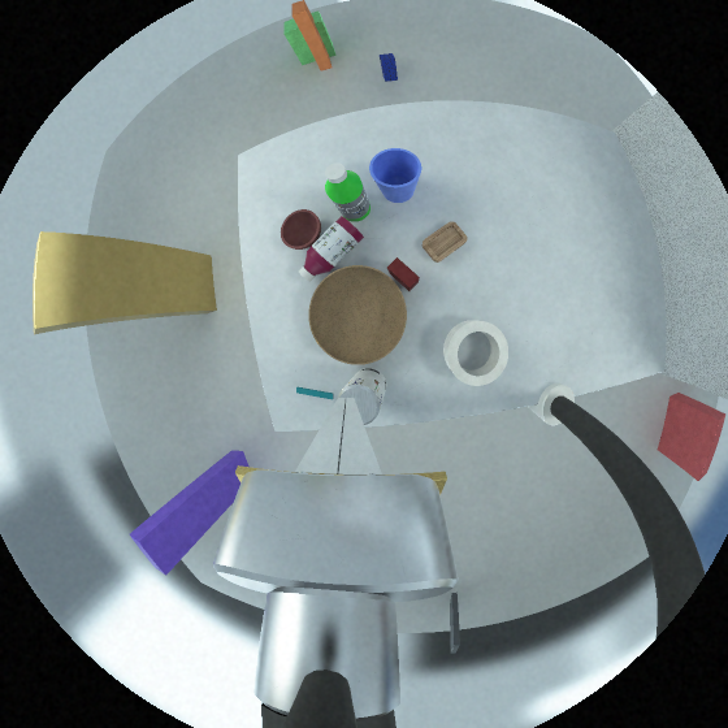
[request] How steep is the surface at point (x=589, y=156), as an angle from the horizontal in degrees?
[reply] 0°
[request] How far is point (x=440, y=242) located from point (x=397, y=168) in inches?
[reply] 6.5 inches
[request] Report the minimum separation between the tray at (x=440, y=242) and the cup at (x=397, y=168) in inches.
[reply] 3.2 inches
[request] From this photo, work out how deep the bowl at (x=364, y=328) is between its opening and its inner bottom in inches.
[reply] 1.7 inches
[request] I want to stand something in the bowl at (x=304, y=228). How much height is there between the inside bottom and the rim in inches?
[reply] 1.3 inches
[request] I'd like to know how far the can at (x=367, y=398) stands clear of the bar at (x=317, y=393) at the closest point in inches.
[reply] 1.7 inches
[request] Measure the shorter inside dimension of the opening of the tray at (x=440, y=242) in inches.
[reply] 1.3 inches
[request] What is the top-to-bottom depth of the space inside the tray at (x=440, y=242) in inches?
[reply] 0.3 inches
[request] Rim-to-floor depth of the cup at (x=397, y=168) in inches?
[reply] 3.1 inches
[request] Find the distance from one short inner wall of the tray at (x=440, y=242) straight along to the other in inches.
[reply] 2.5 inches
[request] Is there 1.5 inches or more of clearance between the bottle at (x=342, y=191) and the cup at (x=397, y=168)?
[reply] No
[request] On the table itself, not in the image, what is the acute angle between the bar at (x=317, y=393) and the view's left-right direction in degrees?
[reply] 6°
